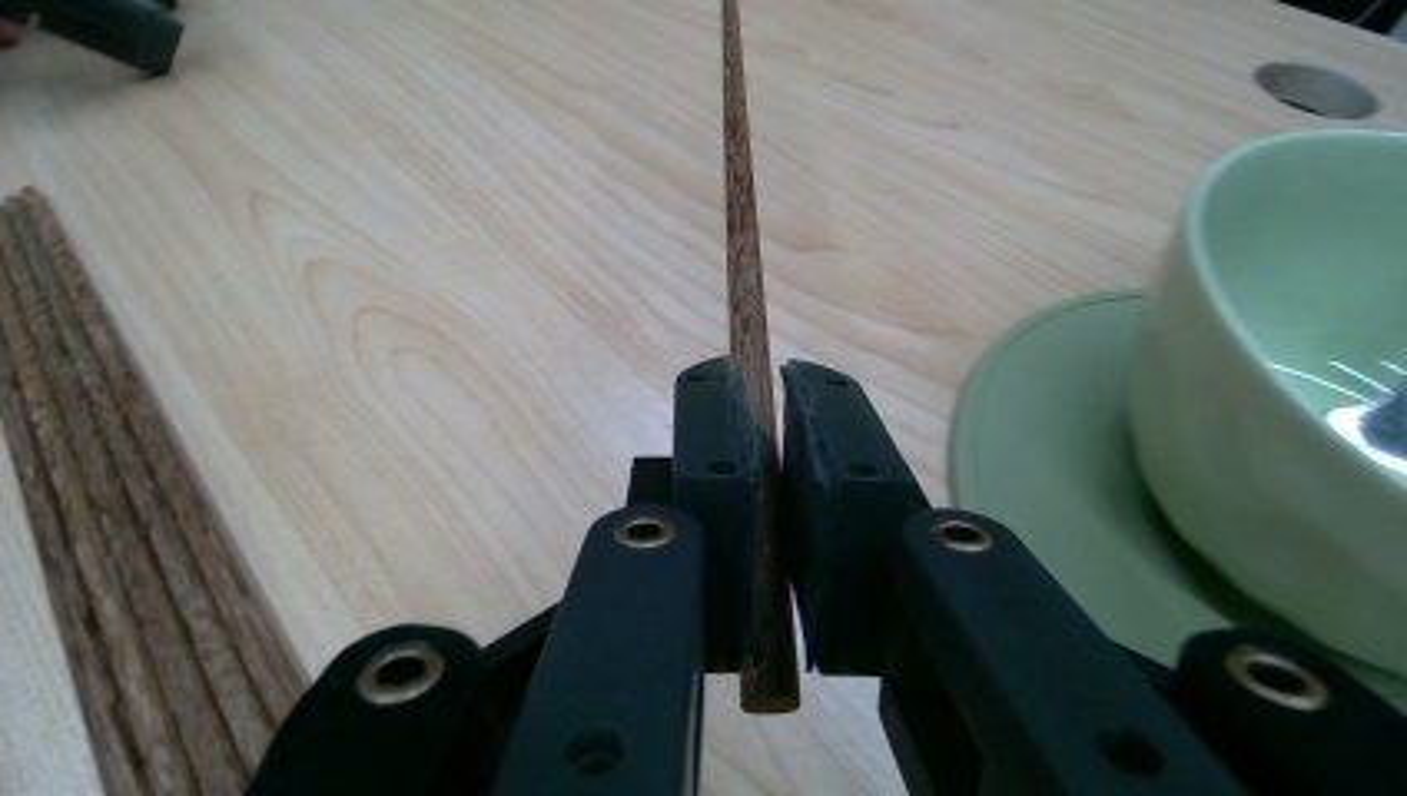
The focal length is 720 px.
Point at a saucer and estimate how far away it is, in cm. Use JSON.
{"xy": [1043, 469], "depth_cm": 17.8}
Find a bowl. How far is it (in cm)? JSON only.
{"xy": [1239, 462], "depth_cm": 12.3}
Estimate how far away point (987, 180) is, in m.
0.265
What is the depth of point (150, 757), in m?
0.134
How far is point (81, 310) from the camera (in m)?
0.205
